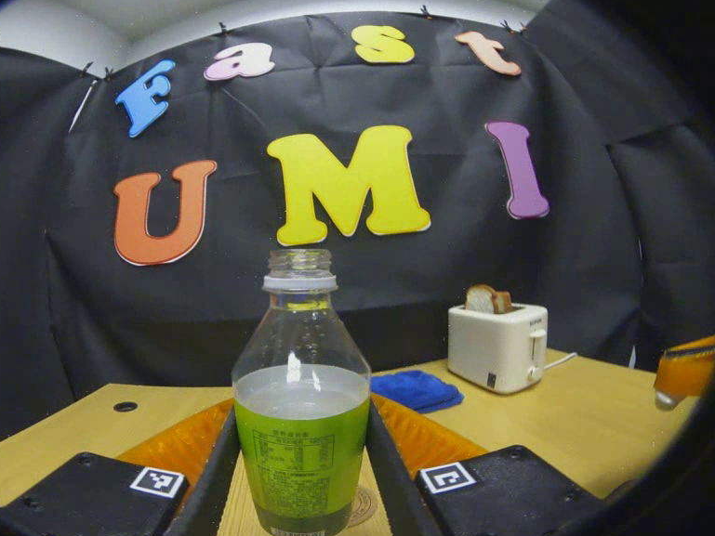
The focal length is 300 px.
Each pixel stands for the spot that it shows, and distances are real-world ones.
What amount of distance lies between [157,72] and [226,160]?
551mm

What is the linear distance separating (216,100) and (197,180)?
281 mm

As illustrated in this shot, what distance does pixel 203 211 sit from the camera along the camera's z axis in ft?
1.842

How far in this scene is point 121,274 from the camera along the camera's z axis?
0.515m

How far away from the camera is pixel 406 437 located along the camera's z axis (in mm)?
96

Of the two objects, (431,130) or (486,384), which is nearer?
(486,384)

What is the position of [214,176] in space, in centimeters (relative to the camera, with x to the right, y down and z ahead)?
(-30.8, -23.8, 57.5)

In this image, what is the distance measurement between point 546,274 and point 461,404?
1.429 feet

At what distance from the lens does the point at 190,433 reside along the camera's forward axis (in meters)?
0.086

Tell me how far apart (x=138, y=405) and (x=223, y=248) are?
0.402m

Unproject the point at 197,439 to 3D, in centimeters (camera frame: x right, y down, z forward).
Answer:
(-5.7, 7.5, 8.3)

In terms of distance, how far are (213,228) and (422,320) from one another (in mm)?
488

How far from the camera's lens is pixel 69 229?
1.581 ft

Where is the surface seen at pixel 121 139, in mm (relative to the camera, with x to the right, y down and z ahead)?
(-627, -427, 559)

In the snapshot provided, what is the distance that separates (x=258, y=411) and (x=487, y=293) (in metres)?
0.499

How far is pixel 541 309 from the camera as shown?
422 millimetres

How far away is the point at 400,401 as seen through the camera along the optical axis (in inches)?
16.61

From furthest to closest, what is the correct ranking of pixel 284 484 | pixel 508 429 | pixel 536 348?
pixel 536 348, pixel 508 429, pixel 284 484

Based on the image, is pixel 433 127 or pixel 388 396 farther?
pixel 433 127

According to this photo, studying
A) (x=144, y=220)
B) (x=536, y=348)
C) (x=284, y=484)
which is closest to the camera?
(x=284, y=484)

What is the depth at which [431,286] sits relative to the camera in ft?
1.991

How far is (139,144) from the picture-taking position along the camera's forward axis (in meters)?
0.567

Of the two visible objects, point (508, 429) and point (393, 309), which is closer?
point (508, 429)
